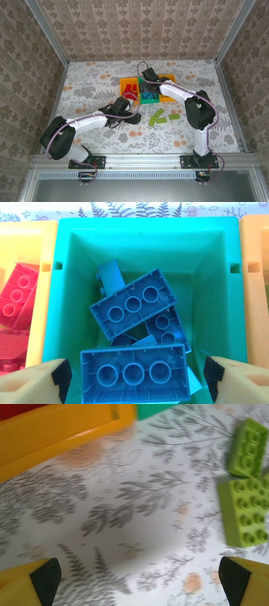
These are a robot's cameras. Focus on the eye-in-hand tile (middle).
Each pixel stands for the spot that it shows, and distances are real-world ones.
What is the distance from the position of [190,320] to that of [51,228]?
0.475 ft

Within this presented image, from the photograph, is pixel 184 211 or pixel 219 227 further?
pixel 184 211

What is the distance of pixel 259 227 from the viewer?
10.1cm

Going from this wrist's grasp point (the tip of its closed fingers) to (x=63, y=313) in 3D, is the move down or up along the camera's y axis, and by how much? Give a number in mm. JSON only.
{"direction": "up", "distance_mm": 29}

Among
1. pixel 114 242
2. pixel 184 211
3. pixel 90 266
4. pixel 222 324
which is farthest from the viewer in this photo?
pixel 184 211

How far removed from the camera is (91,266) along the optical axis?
149 mm

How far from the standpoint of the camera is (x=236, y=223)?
10.3 cm

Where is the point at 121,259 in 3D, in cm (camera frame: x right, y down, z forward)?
(-1.3, -4.0, 15.3)

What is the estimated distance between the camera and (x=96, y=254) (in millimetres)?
144

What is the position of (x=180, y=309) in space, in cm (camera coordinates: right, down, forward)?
(4.7, 0.7, 16.9)

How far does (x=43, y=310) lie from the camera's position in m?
0.10

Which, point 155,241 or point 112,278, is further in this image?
point 112,278

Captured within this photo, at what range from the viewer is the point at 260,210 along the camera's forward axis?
0.18 metres

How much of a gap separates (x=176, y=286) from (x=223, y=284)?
7.3 centimetres

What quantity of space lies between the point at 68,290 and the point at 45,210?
0.530 ft

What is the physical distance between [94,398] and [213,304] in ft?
0.34

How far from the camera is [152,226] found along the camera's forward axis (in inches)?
4.23

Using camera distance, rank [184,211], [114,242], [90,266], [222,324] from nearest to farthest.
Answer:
1. [222,324]
2. [114,242]
3. [90,266]
4. [184,211]

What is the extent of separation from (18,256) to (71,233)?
0.268ft

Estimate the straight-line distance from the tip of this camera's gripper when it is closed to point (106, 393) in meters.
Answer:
0.03

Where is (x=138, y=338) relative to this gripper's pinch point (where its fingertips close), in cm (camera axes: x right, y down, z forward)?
(0.1, -0.2, 6.5)

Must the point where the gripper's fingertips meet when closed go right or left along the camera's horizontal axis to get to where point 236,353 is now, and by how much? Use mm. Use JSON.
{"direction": "right", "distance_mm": 56}

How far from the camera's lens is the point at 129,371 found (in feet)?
0.35

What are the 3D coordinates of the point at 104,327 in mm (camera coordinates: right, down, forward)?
(-24, 20, 128)

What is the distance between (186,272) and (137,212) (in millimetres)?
96

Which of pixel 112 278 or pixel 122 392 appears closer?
pixel 122 392

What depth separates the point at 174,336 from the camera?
0.474 feet
